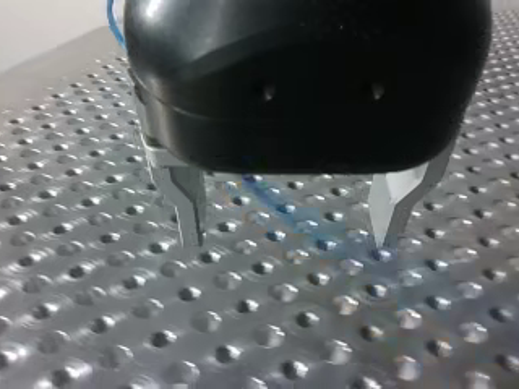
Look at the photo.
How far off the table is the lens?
roughly 0.116 m
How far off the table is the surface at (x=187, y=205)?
roughly 0.028 m
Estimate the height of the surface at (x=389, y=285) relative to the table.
roughly 0.000 m
